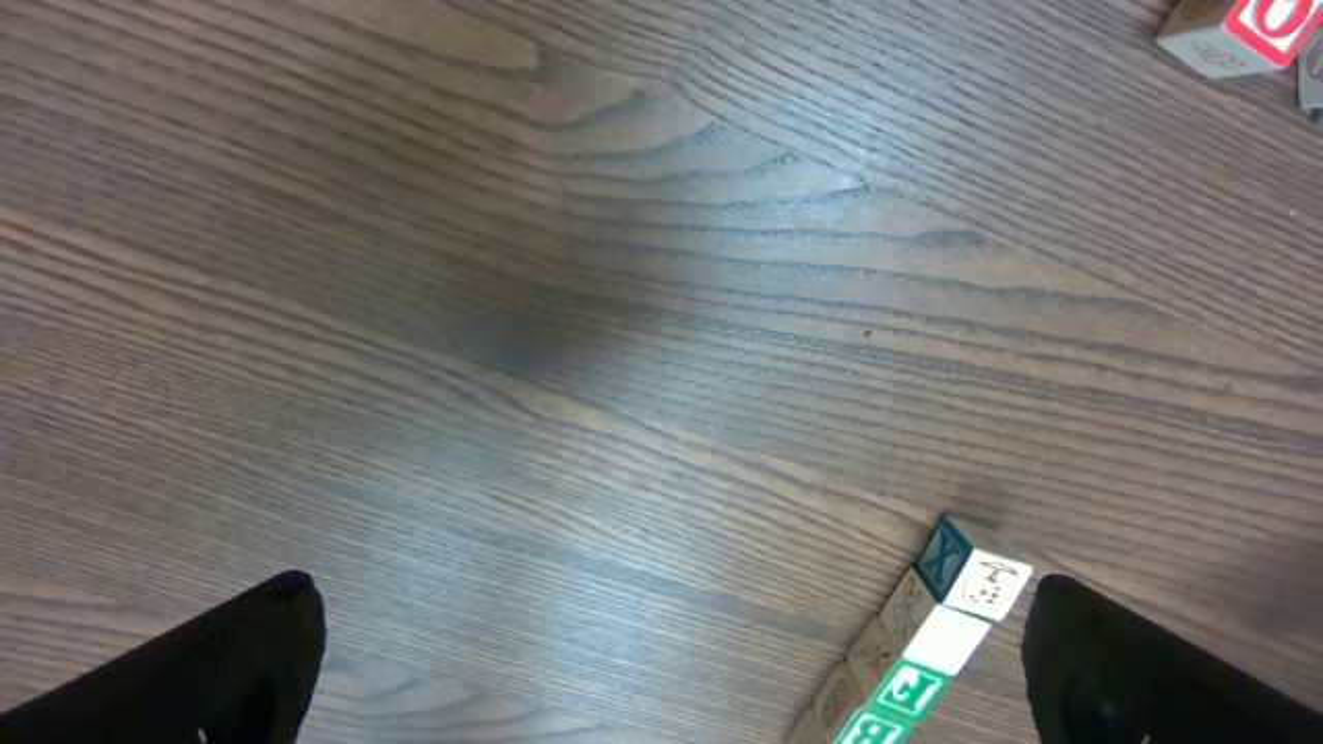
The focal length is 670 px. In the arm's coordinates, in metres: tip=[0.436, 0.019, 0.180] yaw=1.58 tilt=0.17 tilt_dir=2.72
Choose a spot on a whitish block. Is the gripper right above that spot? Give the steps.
Whitish block: pixel (976, 571)
Spot straight below the gripper: (628, 323)
Offset right in the picture ≈ 0.147 m
Offset up in the picture ≈ -0.101 m
Picture right, in the arm's axes = (cos(yaw), sin(yaw)) = (cos(1.58), sin(1.58)) = (-0.009, 1.000)
Picture up, in the arm's axes = (-sin(yaw), cos(yaw)) = (-1.000, -0.009)
Move = offset right · picture right + offset up · picture up = 0.147 · (-0.009, 1.000) + (-0.101) · (-1.000, -0.009) = (0.100, 0.148) m
Goal = tip + move = (0.436, 0.019) + (0.100, 0.148) = (0.536, 0.167) m
Length of the move = √(0.100² + 0.148²) = 0.179 m
Lined up (within 0.02 m)? 0.179 ≥ 0.02, so no
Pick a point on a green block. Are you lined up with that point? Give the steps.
Green block: pixel (906, 695)
Spot straight below the gripper: (628, 323)
Offset right in the picture ≈ 0.124 m
Offset up in the picture ≈ -0.166 m
Picture right, in the arm's axes = (cos(yaw), sin(yaw)) = (cos(1.58), sin(1.58)) = (-0.009, 1.000)
Picture up, in the arm's axes = (-sin(yaw), cos(yaw)) = (-1.000, -0.009)
Move = offset right · picture right + offset up · picture up = 0.124 · (-0.009, 1.000) + (-0.166) · (-1.000, -0.009) = (0.165, 0.125) m
Goal = tip + move = (0.436, 0.019) + (0.165, 0.125) = (0.601, 0.144) m
Length of the move = √(0.165² + 0.125²) = 0.207 m
Lined up (within 0.02 m)? 0.207 ≥ 0.02, so no
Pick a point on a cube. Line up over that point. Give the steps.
Cube: pixel (1233, 38)
Spot straight below the gripper: (628, 323)
Offset right in the picture ≈ 0.203 m
Offset up in the picture ≈ 0.105 m
Picture right, in the arm's axes = (cos(yaw), sin(yaw)) = (cos(1.58), sin(1.58)) = (-0.009, 1.000)
Picture up, in the arm's axes = (-sin(yaw), cos(yaw)) = (-1.000, -0.009)
Move = offset right · picture right + offset up · picture up = 0.203 · (-0.009, 1.000) + 0.105 · (-1.000, -0.009) = (-0.107, 0.202) m
Goal = tip + move = (0.436, 0.019) + (-0.107, 0.202) = (0.329, 0.221) m
Length of the move = √((-0.107)² + 0.202²) = 0.229 m
Lined up to begin with (within 0.02 m)? 0.229 ≥ 0.02, so no
